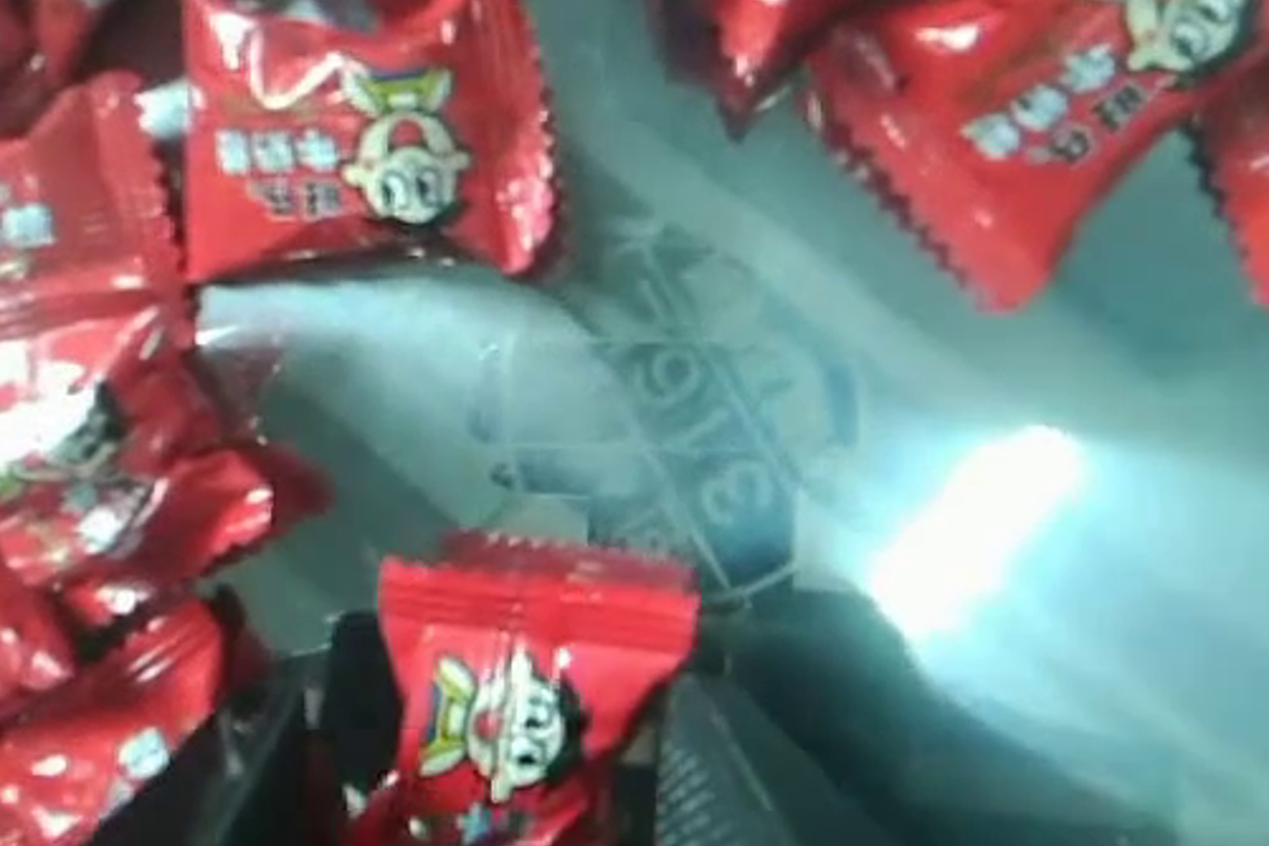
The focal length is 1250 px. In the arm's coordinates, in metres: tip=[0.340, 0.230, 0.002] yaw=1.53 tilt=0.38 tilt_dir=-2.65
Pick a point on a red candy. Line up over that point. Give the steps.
Red candy: pixel (338, 143)
Spot straight below the gripper: (489, 766)
Error right in the image ≈ -0.015 m
Error up in the image ≈ 0.059 m
Image right, in the arm's axes = (cos(yaw), sin(yaw)) = (cos(1.53), sin(1.53)) = (0.041, 0.999)
Image up, in the arm's axes = (-sin(yaw), cos(yaw)) = (-0.999, 0.041)
Move = error right * image right + error up * image up = -0.015 * (0.041, 0.999) + 0.059 * (-0.999, 0.041) = (-0.060, -0.013) m
Goal = tip + move = (0.340, 0.230) + (-0.060, -0.013) = (0.280, 0.217) m
Length of the move = sqrt((-0.060)^2 + (-0.013)^2) = 0.061 m
Lined up before moving (within 0.02 m)? 0.061 >= 0.02, so no
